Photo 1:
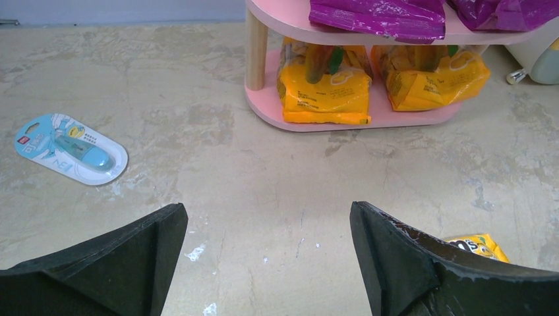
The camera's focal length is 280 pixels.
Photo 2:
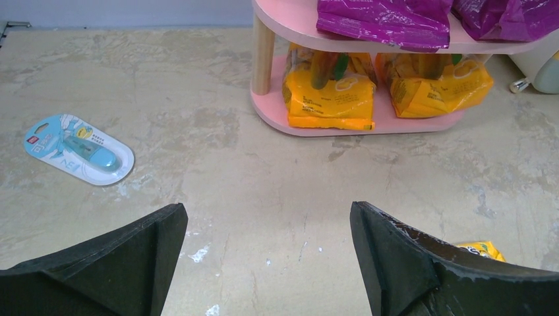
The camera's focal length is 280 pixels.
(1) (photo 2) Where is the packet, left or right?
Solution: left
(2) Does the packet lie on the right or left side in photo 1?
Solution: left
